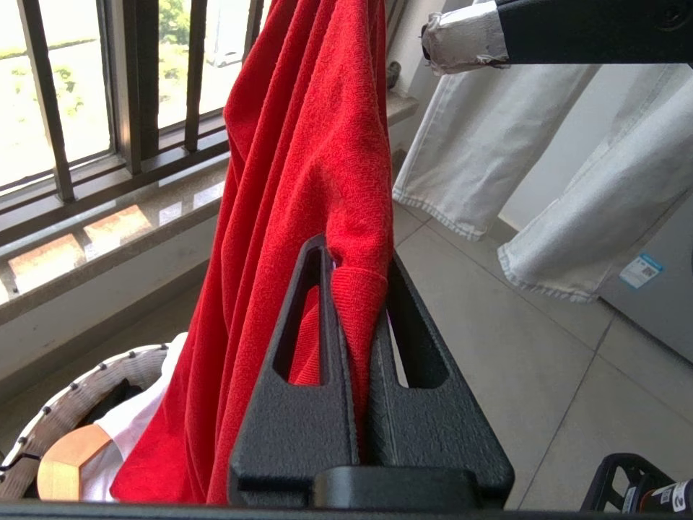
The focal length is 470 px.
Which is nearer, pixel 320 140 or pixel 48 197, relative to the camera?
pixel 320 140

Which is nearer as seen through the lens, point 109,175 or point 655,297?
point 109,175

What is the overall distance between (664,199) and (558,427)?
0.666 meters

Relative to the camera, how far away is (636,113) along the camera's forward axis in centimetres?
60.1

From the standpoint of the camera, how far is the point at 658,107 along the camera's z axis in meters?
0.574

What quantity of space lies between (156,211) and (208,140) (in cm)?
18.5

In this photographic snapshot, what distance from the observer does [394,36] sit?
4.051 ft

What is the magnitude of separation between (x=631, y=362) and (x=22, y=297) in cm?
135.6

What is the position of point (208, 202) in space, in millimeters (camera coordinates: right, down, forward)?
(-262, -109, 872)

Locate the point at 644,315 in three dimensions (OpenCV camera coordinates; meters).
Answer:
(0.776, 0.145, 1.304)

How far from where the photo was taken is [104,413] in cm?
56.5

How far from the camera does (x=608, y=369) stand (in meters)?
1.227

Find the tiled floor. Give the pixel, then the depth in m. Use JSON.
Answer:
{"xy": [564, 375], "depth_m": 1.178}

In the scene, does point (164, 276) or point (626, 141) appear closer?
point (626, 141)

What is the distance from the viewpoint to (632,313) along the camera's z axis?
1319 mm

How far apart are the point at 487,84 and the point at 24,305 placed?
0.755 m

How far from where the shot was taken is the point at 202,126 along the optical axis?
2.967 feet

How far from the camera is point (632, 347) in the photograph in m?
1.296
